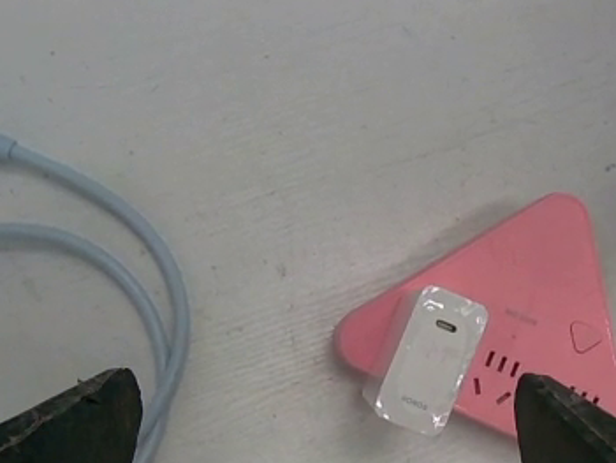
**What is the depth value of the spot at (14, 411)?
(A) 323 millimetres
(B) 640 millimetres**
A

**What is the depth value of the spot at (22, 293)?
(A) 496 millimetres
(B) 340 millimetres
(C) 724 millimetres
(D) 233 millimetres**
B

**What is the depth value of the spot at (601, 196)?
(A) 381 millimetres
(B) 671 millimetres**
A

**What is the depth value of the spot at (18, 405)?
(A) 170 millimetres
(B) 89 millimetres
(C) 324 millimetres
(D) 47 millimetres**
C

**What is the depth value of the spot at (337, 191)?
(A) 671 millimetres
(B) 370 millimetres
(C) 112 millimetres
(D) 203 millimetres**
B

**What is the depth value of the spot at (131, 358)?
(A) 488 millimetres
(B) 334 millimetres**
B

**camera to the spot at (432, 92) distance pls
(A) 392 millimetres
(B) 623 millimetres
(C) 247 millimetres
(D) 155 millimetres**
A

